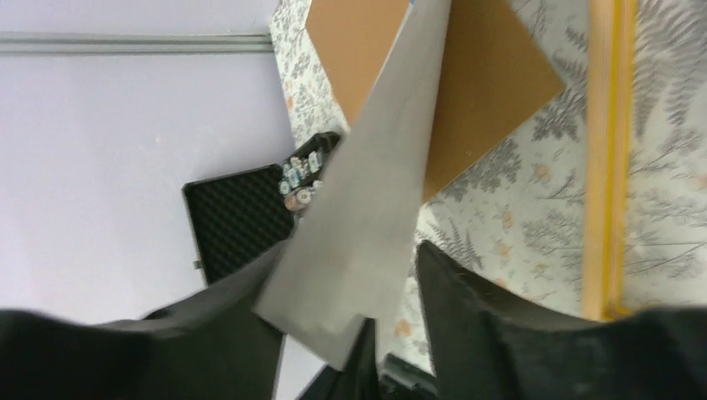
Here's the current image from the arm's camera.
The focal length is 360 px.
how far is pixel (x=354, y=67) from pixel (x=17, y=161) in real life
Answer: 62.2 cm
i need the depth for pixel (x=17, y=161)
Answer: 63.6 cm
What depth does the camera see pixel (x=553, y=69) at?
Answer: 28.7 cm
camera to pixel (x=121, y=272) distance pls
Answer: 69.4 cm
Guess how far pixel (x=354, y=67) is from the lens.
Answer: 53.3 cm
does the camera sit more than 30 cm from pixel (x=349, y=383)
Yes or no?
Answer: no
